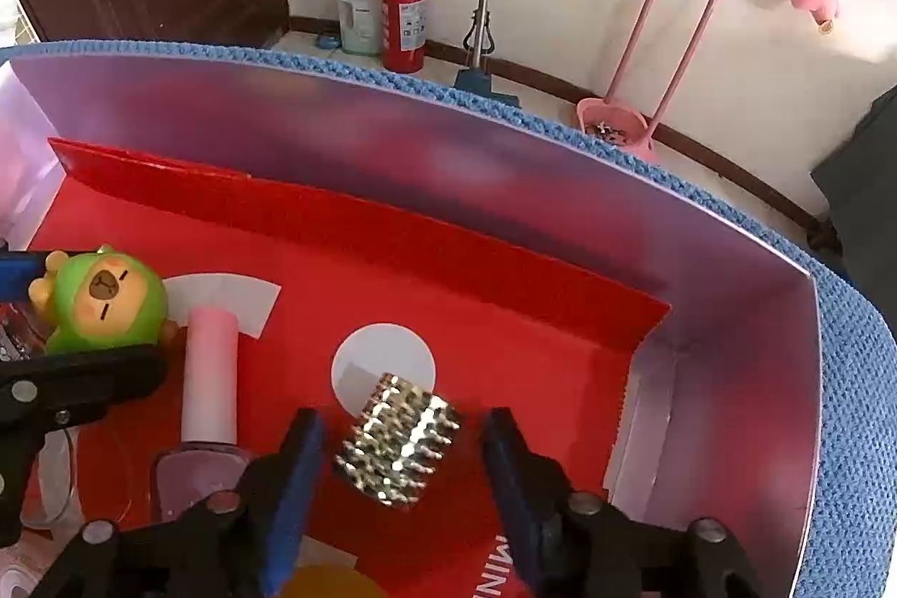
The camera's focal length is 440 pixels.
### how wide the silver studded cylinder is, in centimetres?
2.4

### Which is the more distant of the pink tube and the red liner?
red liner

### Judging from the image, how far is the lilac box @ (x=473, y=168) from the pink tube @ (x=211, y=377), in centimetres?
9.4

